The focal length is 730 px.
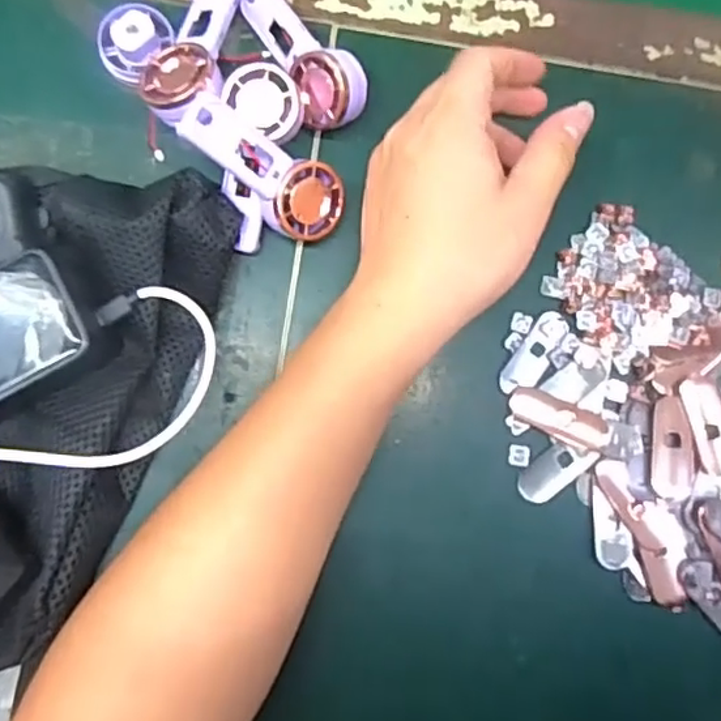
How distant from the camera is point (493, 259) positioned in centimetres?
32.0

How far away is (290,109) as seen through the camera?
1.154 ft

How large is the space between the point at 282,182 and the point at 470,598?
9.08 inches

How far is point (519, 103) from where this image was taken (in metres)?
0.37

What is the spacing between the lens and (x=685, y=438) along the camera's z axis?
38.7cm

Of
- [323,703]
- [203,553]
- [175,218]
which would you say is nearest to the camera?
[203,553]

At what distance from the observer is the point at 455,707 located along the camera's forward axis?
38.3 cm

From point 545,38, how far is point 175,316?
0.26m

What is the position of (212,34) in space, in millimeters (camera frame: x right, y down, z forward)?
(-77, -169, 356)

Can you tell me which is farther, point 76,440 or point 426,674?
point 426,674

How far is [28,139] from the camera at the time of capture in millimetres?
372

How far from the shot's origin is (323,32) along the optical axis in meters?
0.39

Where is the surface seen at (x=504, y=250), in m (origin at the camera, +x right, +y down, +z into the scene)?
(0.064, -0.050, 0.322)

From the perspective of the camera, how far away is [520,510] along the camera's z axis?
388 millimetres

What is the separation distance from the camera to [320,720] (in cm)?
38.0

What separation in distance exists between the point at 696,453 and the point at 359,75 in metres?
0.26

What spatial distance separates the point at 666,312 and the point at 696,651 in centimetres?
17.0

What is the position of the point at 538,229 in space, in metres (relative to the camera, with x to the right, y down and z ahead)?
(0.082, -0.062, 0.334)

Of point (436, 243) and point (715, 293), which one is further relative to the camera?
point (715, 293)

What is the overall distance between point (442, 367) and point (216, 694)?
0.18 metres

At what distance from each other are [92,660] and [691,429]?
11.83 inches

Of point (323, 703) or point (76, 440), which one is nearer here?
point (76, 440)

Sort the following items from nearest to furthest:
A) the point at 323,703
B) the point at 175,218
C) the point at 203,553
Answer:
the point at 203,553 < the point at 175,218 < the point at 323,703
